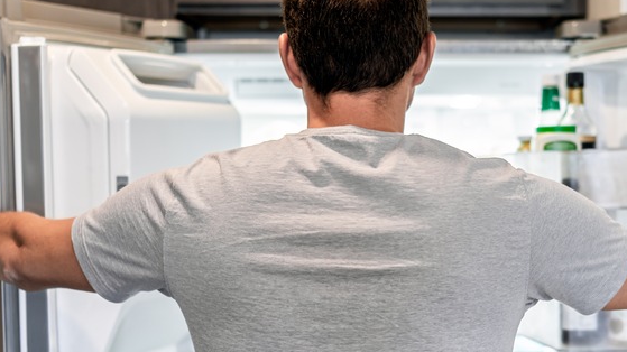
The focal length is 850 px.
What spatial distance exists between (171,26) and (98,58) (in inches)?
9.9

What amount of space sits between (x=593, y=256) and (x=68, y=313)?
83cm

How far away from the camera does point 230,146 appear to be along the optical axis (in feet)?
5.19

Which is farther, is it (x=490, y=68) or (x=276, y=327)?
(x=490, y=68)

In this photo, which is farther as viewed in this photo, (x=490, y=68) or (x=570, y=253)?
(x=490, y=68)

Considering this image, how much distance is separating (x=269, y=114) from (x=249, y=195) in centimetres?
95

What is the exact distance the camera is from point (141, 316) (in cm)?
155

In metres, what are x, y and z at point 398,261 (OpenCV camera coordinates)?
(0.09, 0.09, 0.86)

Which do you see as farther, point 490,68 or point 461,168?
point 490,68

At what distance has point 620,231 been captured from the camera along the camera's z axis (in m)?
0.95

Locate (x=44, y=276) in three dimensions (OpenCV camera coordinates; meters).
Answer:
(-0.35, 0.13, 1.11)

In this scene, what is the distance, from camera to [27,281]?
1148 mm

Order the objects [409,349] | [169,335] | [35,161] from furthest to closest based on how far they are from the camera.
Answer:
[169,335], [35,161], [409,349]

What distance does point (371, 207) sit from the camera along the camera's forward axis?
87 centimetres

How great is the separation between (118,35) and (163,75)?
0.34 feet

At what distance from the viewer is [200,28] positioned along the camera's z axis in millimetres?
1880

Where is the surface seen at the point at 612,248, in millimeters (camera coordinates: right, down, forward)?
(338, 82, 940)

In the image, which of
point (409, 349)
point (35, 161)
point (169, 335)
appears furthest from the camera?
point (169, 335)

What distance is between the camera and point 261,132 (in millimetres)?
1852

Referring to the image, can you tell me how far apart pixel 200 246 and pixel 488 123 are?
3.46ft

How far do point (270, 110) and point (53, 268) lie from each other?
31.7 inches

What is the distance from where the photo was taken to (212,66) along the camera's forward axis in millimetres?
1717

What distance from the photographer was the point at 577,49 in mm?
1587
